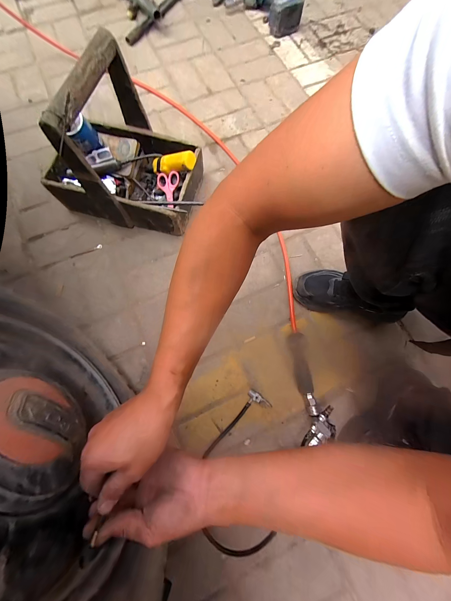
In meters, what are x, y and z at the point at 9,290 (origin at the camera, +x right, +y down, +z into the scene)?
(-0.330, -0.015, 0.332)

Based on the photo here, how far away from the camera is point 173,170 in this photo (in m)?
0.561

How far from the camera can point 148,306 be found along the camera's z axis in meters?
0.557

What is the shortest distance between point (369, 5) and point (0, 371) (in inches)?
62.17

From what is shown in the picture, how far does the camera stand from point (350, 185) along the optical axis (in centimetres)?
15.1

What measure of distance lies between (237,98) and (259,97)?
0.240 feet

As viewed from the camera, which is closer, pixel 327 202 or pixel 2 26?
pixel 327 202

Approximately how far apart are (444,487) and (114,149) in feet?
2.879

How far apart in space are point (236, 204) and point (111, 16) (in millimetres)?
1312

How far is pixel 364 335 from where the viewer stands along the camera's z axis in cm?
54.0

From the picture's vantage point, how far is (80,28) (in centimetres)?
82.4

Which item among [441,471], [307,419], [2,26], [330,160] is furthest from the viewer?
[2,26]

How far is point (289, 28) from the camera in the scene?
81.8 centimetres

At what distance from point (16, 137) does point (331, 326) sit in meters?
1.110

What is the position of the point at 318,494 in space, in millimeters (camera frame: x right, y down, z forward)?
(95, 197, 222)

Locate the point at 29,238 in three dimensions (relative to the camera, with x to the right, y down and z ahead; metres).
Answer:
(-0.541, -0.172, 0.602)

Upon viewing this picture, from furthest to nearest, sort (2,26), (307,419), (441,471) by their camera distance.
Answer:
(2,26), (307,419), (441,471)

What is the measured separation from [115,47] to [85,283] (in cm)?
49.0

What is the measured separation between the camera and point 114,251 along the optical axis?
1.968 ft

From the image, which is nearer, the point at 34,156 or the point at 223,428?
the point at 223,428

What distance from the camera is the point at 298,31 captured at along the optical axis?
827mm

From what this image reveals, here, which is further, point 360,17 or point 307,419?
point 360,17

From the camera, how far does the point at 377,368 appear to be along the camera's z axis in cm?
51.8
